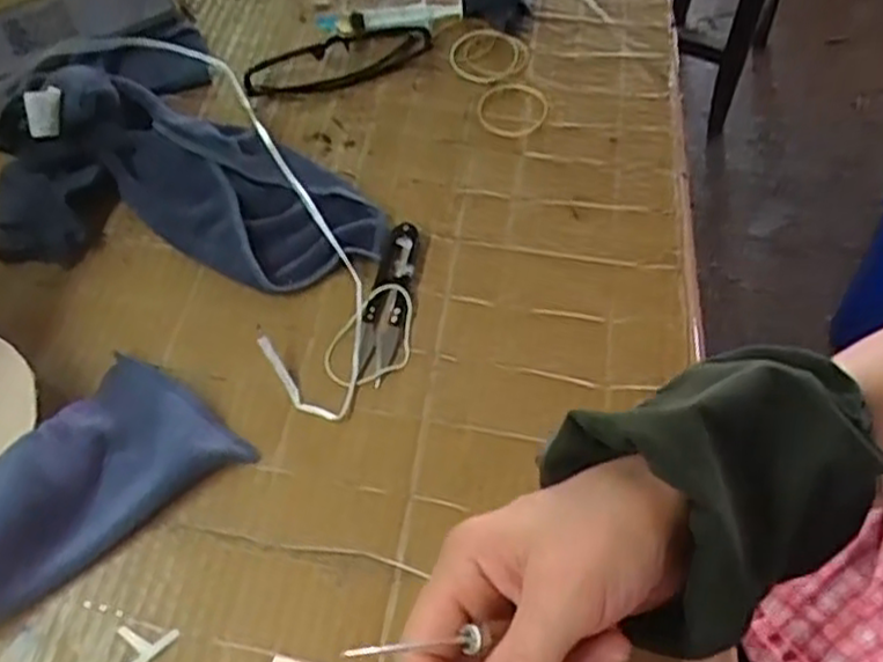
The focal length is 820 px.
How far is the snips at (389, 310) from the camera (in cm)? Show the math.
Edge pixels: (399, 224), (382, 370)
Real size ≈ 8.3 cm
Size in the image = √((399 − 382)² + (370 − 224)²) = 147 px
Distance = focal length × real size / size in the image = 820 × 8.3 / 147 = 46.3 cm
